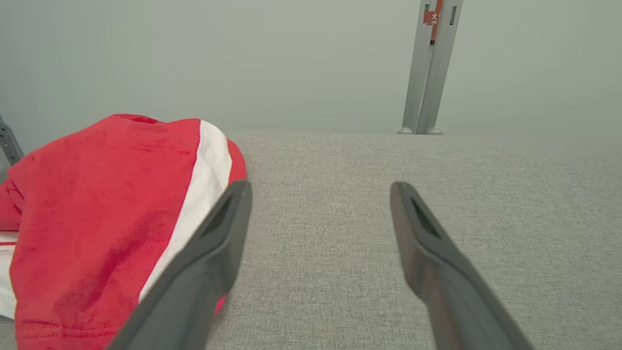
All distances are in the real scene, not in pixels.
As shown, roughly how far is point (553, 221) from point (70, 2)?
0.872 m

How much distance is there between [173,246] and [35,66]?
756 millimetres

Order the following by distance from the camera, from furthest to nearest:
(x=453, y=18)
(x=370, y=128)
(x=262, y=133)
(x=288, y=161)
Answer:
(x=370, y=128), (x=453, y=18), (x=262, y=133), (x=288, y=161)

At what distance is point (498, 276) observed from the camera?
10.47 inches

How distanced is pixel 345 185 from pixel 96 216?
22.5 cm

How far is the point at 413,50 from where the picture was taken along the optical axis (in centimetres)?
69.8

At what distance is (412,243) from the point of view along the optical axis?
0.277 feet

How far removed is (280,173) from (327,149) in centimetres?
8.5

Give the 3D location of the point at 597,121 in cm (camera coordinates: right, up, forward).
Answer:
(64.8, 12.1, 76.4)

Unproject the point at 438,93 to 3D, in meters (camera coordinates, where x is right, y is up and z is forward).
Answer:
(0.277, 0.176, 0.747)

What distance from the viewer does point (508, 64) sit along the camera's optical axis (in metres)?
0.707

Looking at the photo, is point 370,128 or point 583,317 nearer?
point 583,317

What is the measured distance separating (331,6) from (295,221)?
0.502 meters

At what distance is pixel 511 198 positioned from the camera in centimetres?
34.7

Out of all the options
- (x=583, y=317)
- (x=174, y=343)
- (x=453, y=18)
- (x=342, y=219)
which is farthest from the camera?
(x=453, y=18)

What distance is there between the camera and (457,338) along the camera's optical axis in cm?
6.4

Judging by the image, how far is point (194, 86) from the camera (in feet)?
2.465

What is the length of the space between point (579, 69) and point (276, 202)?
739 millimetres

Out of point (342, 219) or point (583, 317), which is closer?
point (583, 317)

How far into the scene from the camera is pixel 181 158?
1.018 ft

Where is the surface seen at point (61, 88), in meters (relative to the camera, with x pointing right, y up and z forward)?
(-0.563, 0.196, 0.759)

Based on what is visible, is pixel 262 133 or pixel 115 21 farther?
pixel 115 21

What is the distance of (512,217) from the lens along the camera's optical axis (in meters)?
0.321
